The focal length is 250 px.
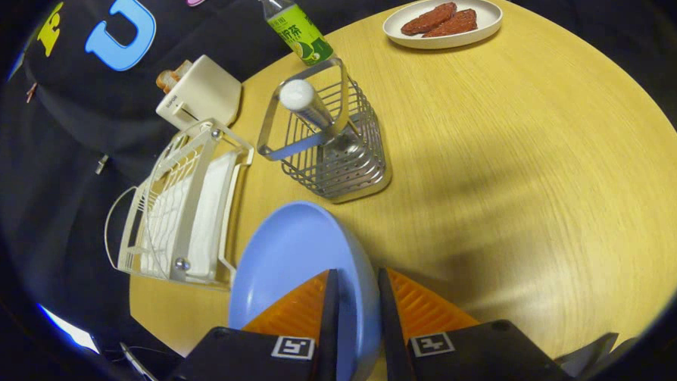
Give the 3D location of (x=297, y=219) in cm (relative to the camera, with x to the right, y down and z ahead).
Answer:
(-3.7, 3.0, 22.3)

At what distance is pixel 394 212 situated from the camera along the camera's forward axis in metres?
0.213

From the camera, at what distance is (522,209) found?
0.151 metres

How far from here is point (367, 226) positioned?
22.2cm

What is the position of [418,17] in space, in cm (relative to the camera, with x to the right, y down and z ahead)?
(14.0, -36.3, 32.8)

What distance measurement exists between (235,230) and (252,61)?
587mm

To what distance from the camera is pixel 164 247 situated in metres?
0.418

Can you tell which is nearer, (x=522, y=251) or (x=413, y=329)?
(x=413, y=329)

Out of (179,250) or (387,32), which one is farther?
(387,32)

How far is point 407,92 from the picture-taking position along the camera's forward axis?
269mm

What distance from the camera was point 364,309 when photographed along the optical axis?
0.339 feet

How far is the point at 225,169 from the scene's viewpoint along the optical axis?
383 mm

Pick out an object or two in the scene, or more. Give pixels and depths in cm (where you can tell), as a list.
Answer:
- wire basket (335, 141)
- bottle (295, 27): 31.9 cm
- table (510, 156): 17.2 cm
- toaster (199, 92): 40.5 cm
- plate (297, 262): 21.3 cm
- dish rack (184, 209): 24.1 cm

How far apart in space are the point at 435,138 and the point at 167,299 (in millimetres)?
576

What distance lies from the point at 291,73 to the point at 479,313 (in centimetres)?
55.7

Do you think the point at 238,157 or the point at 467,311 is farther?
the point at 238,157

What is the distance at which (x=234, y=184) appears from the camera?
345 mm

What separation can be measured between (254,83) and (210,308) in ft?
1.907
